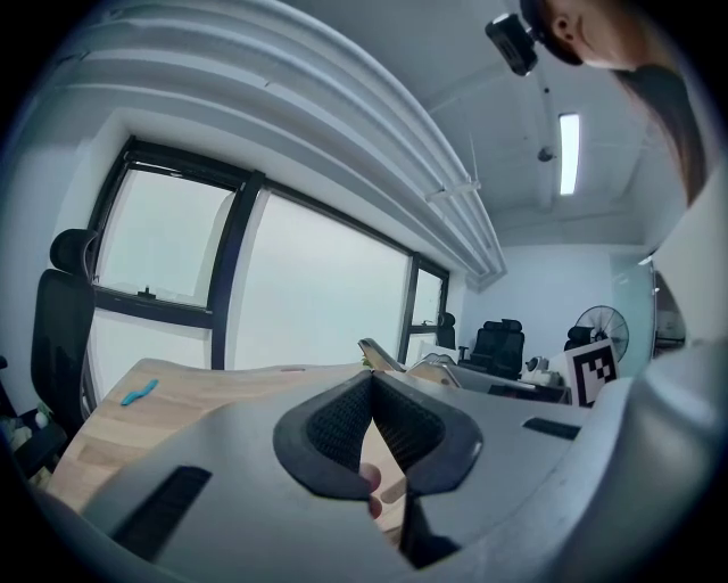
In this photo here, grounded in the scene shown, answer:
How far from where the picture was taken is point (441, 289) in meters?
2.397

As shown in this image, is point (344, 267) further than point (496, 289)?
No

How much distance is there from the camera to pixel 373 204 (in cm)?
110.0

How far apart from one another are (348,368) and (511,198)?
3.652 metres

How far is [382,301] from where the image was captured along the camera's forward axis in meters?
1.656

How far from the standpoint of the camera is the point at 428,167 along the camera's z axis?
0.928 m

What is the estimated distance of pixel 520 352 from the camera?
5.631 ft

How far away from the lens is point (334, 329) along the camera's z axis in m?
1.334

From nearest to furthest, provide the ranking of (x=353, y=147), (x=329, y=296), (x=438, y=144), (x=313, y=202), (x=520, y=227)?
(x=438, y=144), (x=353, y=147), (x=313, y=202), (x=329, y=296), (x=520, y=227)

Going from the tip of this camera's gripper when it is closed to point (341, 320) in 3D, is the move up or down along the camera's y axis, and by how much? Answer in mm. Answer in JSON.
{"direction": "down", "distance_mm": 200}

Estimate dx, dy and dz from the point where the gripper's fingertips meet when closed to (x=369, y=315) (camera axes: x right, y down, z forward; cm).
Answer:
(2.8, 19.0, 144.3)

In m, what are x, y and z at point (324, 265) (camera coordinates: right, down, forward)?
(-0.303, -0.177, 1.256)

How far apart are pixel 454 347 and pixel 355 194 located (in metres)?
1.780

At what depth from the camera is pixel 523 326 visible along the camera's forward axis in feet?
7.096

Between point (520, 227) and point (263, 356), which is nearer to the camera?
point (263, 356)

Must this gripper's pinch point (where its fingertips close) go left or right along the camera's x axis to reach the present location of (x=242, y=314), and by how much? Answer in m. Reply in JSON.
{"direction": "left", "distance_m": 0.756}

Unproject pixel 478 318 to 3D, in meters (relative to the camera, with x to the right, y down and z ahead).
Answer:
(2.017, 0.515, 2.720)

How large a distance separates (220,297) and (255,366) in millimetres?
508

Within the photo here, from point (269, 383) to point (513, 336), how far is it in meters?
2.696

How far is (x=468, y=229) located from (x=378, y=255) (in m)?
0.942

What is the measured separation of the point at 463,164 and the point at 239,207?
9.127 feet

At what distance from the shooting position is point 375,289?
1590 millimetres

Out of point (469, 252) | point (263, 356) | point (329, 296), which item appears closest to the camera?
point (263, 356)

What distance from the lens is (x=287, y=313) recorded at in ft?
3.589

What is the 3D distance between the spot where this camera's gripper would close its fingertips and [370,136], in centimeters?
106.3

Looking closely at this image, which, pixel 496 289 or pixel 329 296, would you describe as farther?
pixel 496 289

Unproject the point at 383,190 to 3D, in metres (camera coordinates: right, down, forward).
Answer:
(0.137, -0.724, 1.152)
